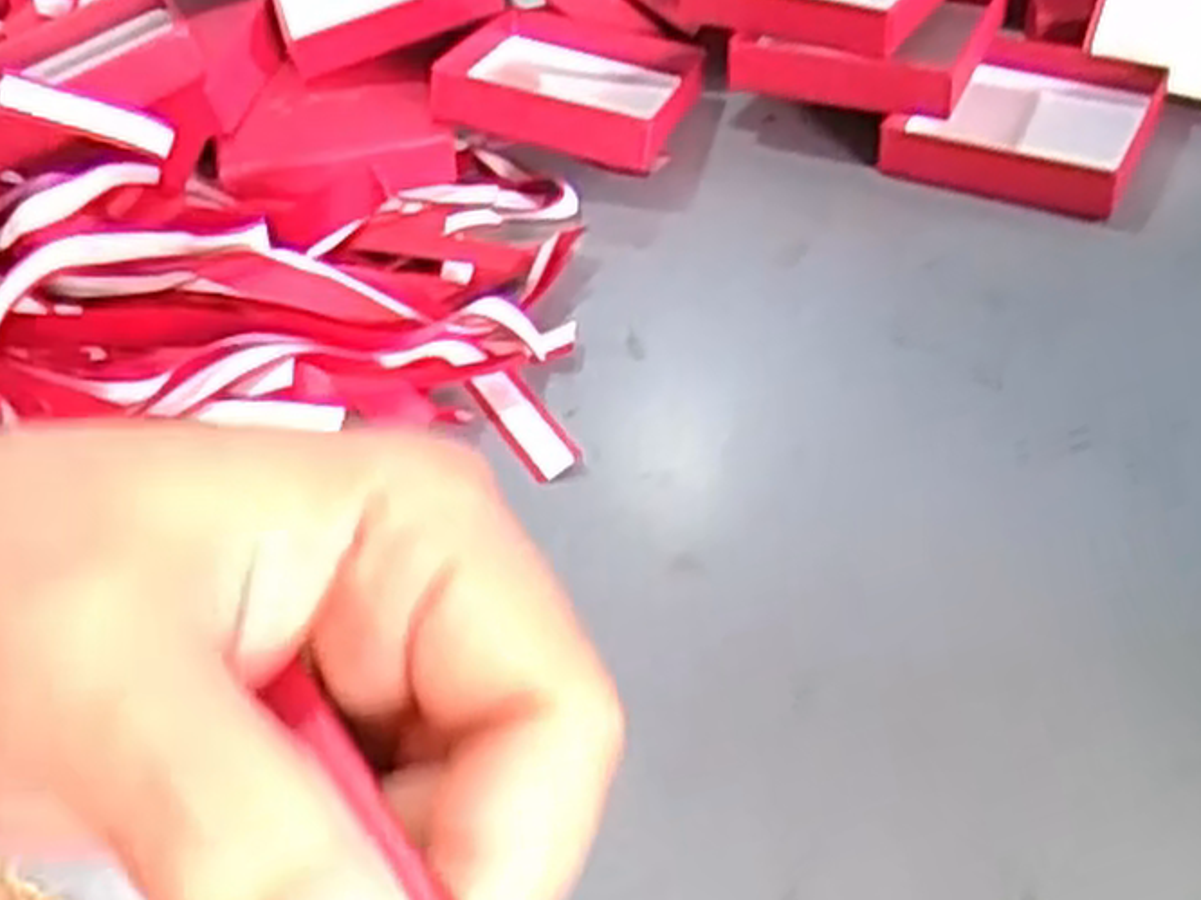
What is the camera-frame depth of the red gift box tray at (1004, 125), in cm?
56.0
